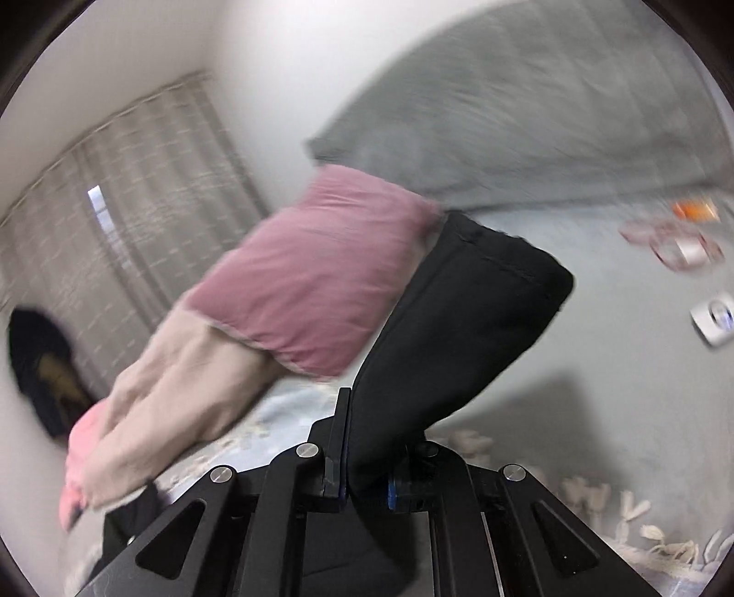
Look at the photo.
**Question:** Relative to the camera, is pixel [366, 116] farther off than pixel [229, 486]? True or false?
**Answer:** True

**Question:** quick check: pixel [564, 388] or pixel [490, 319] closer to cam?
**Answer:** Pixel [490, 319]

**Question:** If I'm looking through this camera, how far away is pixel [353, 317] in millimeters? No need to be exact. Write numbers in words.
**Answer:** Five hundred forty-four millimetres

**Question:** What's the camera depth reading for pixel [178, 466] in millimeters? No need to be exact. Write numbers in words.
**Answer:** Four hundred fifty-six millimetres

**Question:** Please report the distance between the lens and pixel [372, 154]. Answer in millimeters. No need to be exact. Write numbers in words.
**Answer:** One thousand sixty-three millimetres

